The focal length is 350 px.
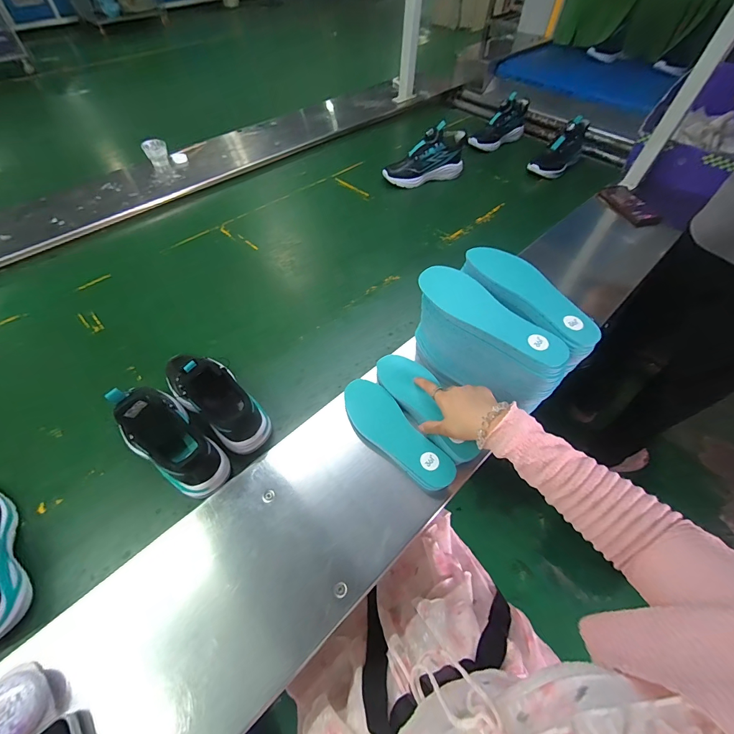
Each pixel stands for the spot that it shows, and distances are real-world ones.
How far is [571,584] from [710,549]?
873 mm

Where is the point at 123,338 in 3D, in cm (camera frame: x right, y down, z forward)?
(-49.0, -5.7, 69.0)

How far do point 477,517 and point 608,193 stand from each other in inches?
39.72

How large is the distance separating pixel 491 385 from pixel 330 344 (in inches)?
12.20

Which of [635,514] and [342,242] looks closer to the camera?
[635,514]

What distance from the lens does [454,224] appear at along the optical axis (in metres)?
1.26

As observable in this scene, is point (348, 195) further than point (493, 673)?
Yes

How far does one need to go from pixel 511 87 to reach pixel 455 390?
57.28 inches

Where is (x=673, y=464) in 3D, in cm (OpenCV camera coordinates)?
(104.2, 33.1, 120.0)

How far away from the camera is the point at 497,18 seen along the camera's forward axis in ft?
5.88

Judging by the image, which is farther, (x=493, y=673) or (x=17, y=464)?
(x=17, y=464)

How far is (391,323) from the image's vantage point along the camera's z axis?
71.5 centimetres

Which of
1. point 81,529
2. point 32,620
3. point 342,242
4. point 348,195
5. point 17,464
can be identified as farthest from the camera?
point 348,195

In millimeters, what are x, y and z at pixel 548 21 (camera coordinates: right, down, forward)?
(764, -1453, 1465)

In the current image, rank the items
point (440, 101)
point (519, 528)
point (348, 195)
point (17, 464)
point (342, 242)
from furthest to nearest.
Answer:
point (440, 101), point (519, 528), point (348, 195), point (342, 242), point (17, 464)

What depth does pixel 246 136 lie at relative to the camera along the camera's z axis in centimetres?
113.0

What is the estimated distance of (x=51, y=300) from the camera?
746 millimetres

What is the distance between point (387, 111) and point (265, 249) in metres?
0.94

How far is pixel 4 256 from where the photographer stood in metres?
0.80

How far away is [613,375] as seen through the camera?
51.62 inches

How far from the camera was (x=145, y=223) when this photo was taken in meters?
0.88

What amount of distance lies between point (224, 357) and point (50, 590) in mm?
396

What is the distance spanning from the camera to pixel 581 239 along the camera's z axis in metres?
1.08
